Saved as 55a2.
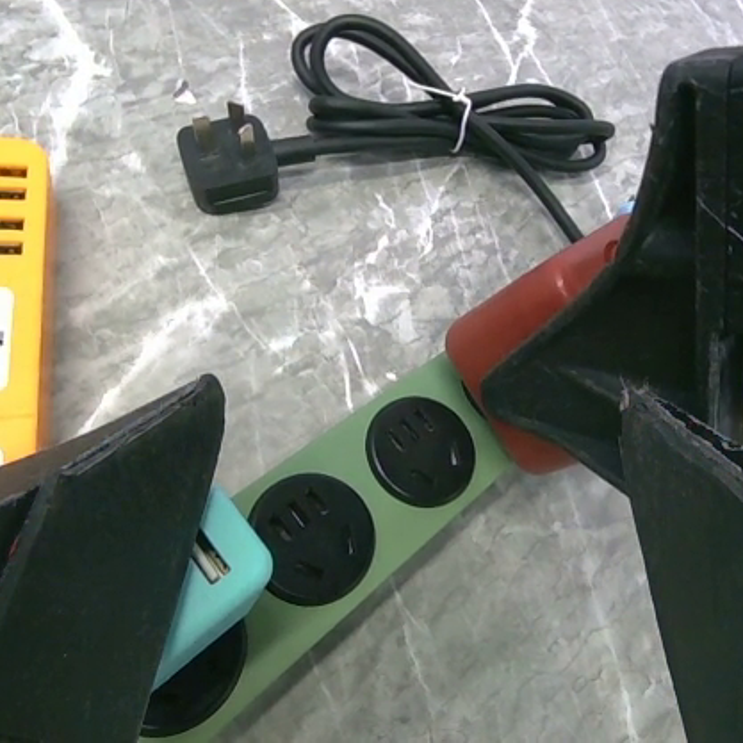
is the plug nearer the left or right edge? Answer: left
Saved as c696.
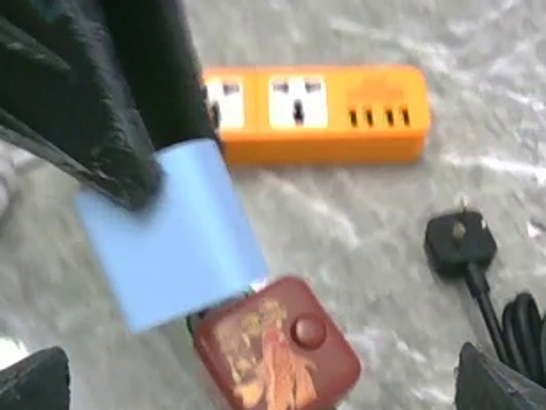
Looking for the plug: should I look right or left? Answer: right
